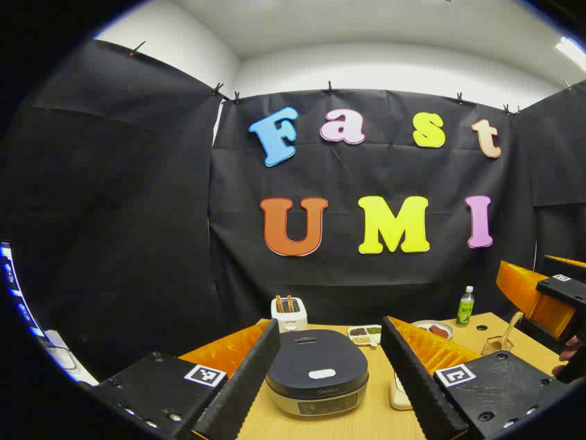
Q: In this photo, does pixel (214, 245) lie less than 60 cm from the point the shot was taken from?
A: no
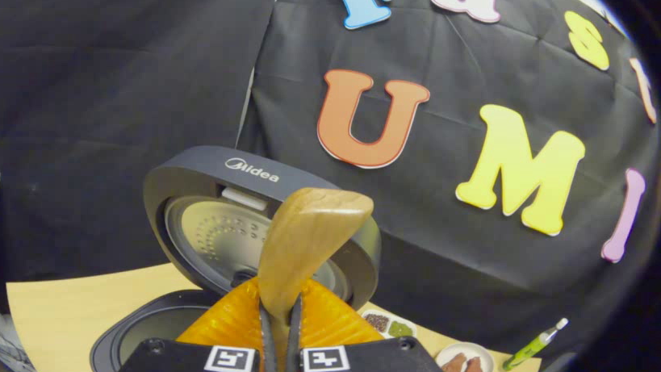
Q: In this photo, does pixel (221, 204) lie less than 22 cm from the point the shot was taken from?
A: yes
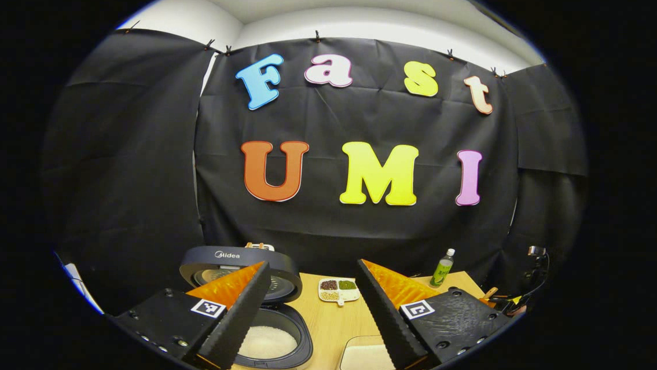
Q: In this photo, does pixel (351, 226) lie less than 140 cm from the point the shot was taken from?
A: yes
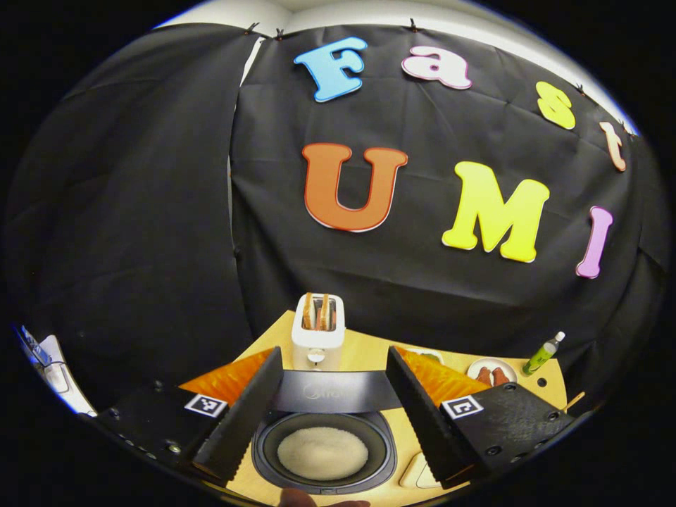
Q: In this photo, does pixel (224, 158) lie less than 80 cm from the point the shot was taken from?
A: yes
